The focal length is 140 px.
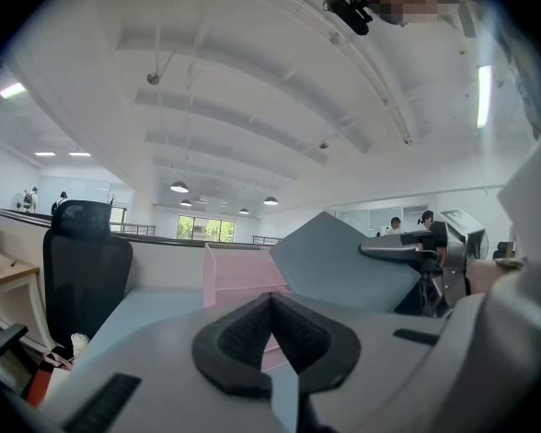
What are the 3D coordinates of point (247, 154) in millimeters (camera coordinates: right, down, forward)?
(-753, -2007, 4271)

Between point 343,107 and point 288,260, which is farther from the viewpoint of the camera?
point 343,107

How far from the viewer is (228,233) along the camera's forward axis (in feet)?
18.869

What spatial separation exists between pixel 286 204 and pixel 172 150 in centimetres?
439.6

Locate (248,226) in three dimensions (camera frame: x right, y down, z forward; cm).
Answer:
(-95.9, 45.0, 609.4)

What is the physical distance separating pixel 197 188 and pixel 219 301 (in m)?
6.108

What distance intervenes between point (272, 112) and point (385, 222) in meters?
4.785

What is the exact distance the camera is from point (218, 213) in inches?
222.72

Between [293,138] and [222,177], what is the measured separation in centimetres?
292.8

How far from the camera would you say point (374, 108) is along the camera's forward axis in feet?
6.295

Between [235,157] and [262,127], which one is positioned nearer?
[262,127]

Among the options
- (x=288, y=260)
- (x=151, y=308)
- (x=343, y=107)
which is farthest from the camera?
(x=343, y=107)

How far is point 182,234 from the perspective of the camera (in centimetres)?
520.0

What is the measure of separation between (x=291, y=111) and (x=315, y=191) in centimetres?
250.1

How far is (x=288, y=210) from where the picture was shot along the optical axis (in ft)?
17.091

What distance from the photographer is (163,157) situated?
3.927m

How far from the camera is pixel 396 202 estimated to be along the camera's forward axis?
3.456 meters

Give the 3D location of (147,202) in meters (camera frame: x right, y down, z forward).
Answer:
(-5.057, -0.607, 4.603)

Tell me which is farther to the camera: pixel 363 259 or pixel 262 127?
pixel 262 127

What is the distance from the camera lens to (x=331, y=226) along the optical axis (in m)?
0.243

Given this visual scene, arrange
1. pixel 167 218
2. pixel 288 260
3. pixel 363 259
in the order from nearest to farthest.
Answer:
pixel 363 259
pixel 288 260
pixel 167 218

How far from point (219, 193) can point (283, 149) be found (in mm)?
3337

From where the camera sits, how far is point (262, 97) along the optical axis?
2233 mm
